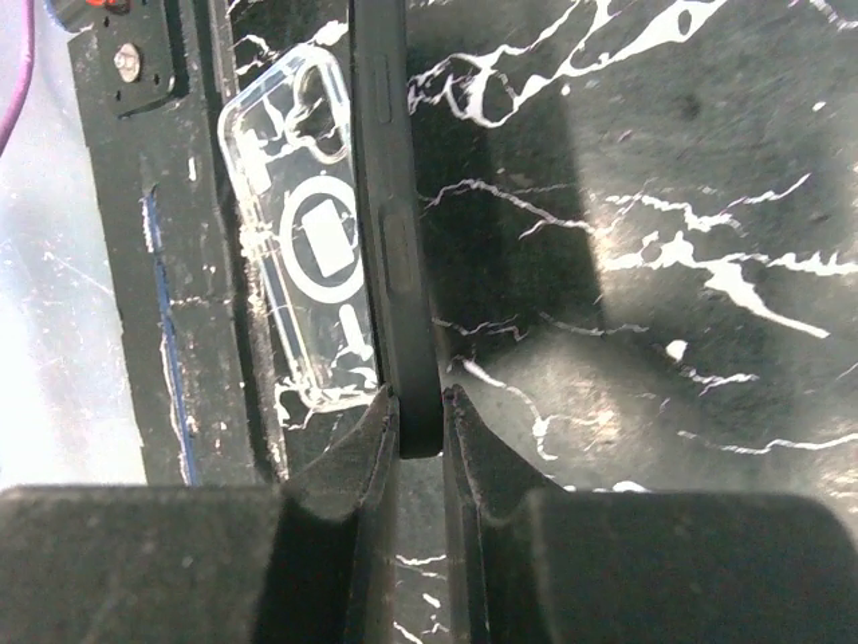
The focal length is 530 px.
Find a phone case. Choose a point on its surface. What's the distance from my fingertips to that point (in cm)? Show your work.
Where the fingertips would meet: at (424, 397), depth ≈ 14.9 cm
Phone case: at (284, 141), depth ≈ 24.3 cm
Ahead = object depth − fingertip depth = 24.3 − 14.9 = 9.4 cm
Right of the fingertips ≈ -6.6 cm
Down from the fingertips ≈ -10.6 cm
Straight-line distance = √(ahead² + right² + down²) = √(9.4² + (-6.6)² + (-10.6)²) = 15.6 cm
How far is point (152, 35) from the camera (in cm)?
27.9
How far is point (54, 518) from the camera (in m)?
0.03
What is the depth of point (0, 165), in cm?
41.7
